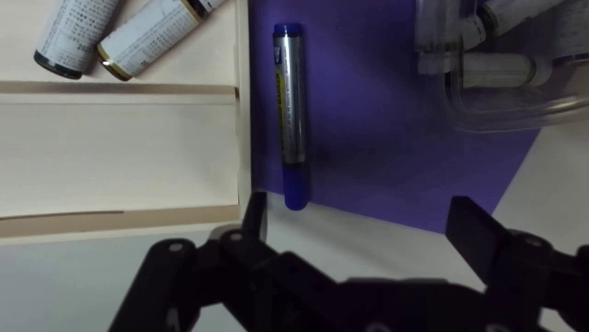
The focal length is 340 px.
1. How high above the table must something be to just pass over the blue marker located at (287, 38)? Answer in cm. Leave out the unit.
1.8
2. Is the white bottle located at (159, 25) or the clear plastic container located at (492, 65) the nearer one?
white bottle
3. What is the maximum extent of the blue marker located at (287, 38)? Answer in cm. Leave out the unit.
12.7
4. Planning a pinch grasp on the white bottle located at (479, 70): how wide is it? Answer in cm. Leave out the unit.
2.3
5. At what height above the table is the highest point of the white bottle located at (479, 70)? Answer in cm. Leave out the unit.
2.5
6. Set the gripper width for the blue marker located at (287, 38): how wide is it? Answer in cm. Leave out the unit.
1.7
